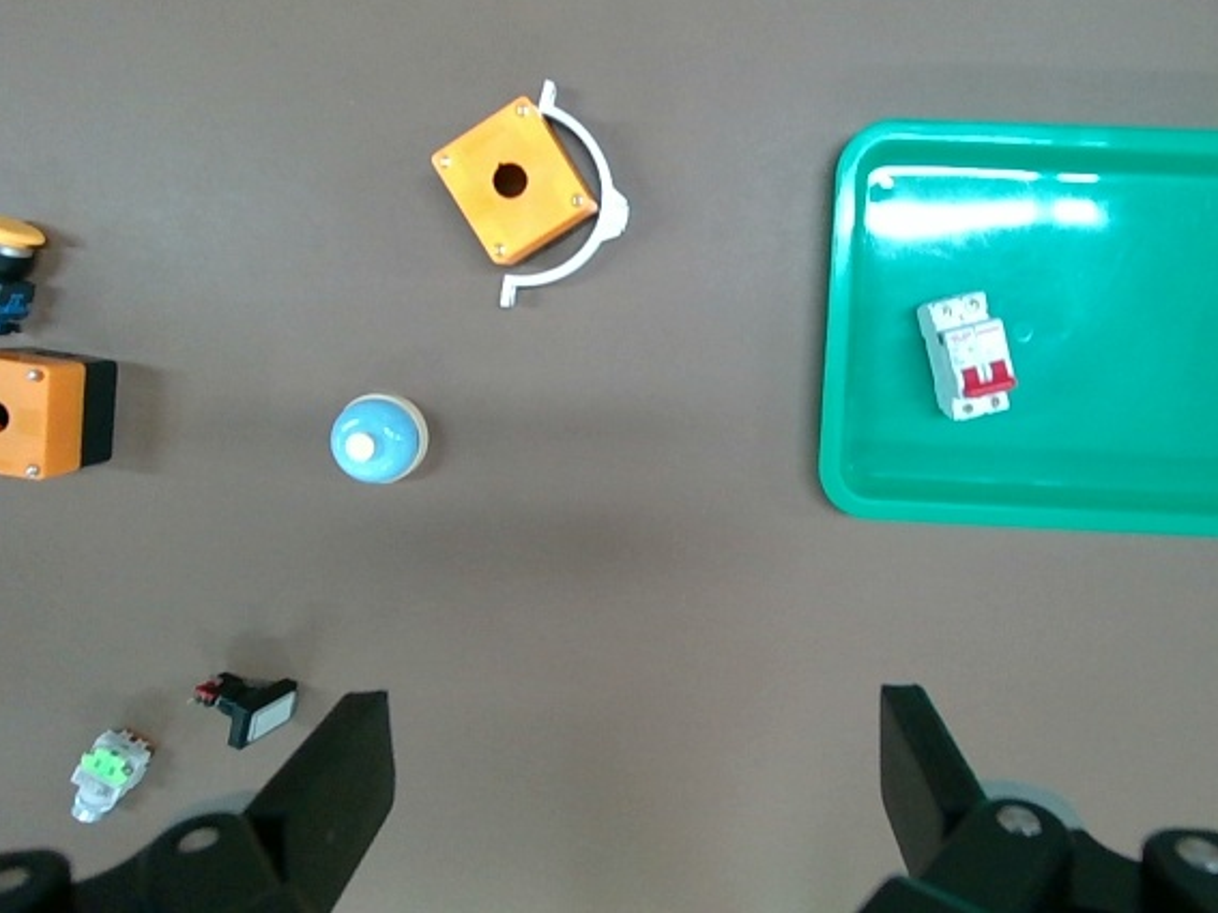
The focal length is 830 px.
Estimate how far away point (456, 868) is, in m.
0.641
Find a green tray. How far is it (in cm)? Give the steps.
Pixel: (1165, 269)
Opposite edges: (1080, 527), (1099, 127)
Span in the image = √((1099 − 1080)² + (527 − 127)²) = 400 px
Real span ≈ 25.9 cm
Depth = focal length × real span ÷ span in the image = 830 × 25.9 ÷ 400 = 53.7 cm
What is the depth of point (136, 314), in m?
0.595
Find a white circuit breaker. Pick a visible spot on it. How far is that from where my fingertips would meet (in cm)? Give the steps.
Where the fingertips would meet: at (635, 703), depth ≈ 16.4 cm
White circuit breaker: at (969, 353), depth ≈ 50.4 cm
Forward = object depth − fingertip depth = 50.4 − 16.4 = 34.0 cm
Right of the fingertips ≈ 18.0 cm
Down from the fingertips ≈ -8.9 cm
Straight-line distance = √(forward² + right² + down²) = √(34.0² + 18.0² + (-8.9)²) = 39.5 cm
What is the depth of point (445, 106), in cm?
56.5
